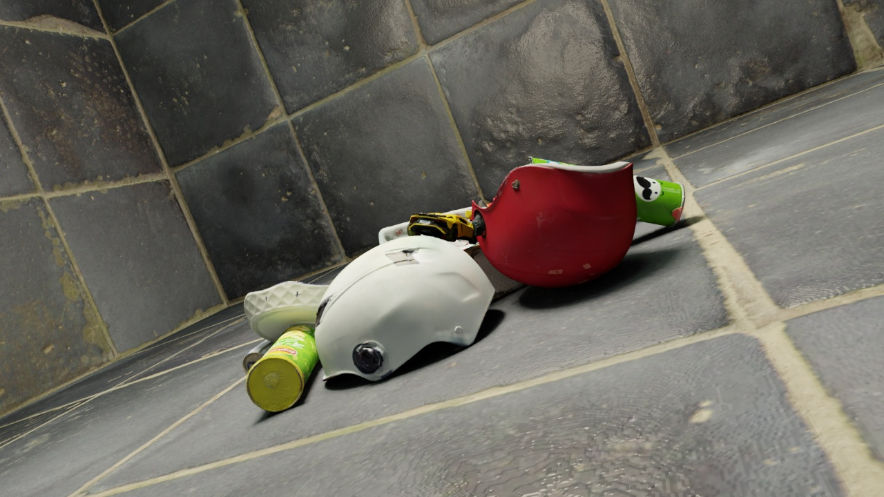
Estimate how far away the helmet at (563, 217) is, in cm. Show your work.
Edges: (472, 221), (636, 221)
True size across the line of sight ~ 21.8 cm
Size in pixels = 636 - 472 = 164 px
Focal length ~ 630 px
Distance = focal length * true size / size in pixels = 630 * 21.8 / 164 = 83.7 cm
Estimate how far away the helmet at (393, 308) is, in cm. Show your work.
Edges: (315, 344), (488, 277)
True size across the line of sight ~ 24.7 cm
Size in pixels = sqrt((488 - 315)**2 + (344 - 277)**2) = 186 px
Distance = focal length * true size / size in pixels = 630 * 24.7 / 186 = 83.7 cm
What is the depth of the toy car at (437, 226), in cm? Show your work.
Edges: (408, 223), (473, 229)
True size across the line of sight ~ 9.5 cm
Size in pixels = sqrt((473 - 408)**2 + (229 - 223)**2) = 65 px
Distance = focal length * true size / size in pixels = 630 * 9.5 / 65 = 92.1 cm
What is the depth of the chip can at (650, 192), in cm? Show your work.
Edges: (531, 163), (685, 193)
True size across the line of sight ~ 23.9 cm
Size in pixels = sqrt((685 - 531)**2 + (193 - 163)**2) = 157 px
Distance = focal length * true size / size in pixels = 630 * 23.9 / 157 = 95.9 cm
